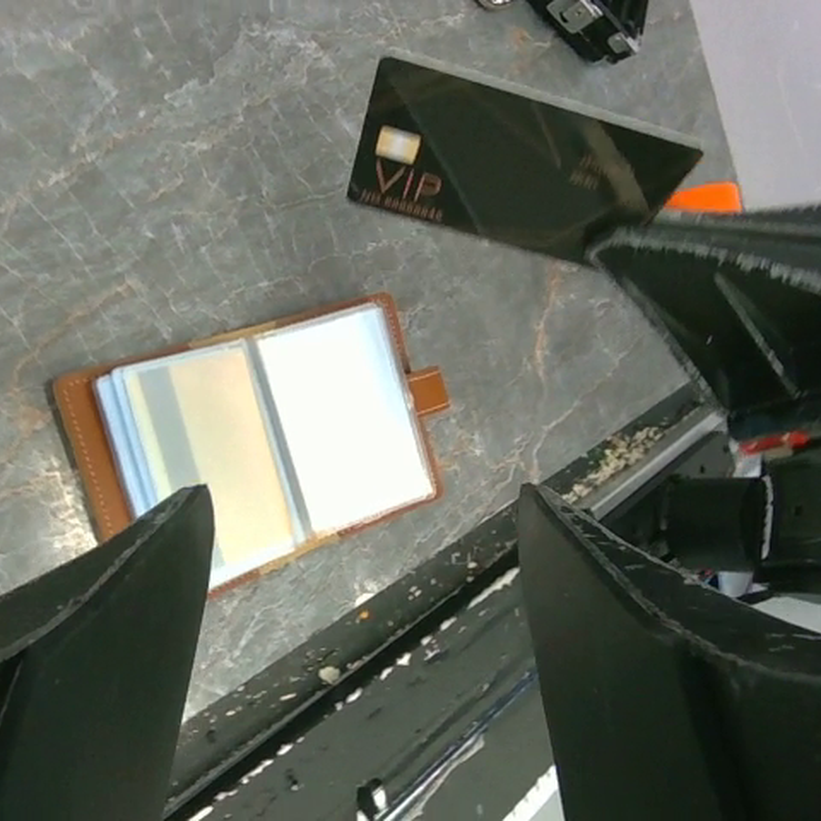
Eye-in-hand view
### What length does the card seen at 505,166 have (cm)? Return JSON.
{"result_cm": 8.4}

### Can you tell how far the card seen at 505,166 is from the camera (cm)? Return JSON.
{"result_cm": 20.0}

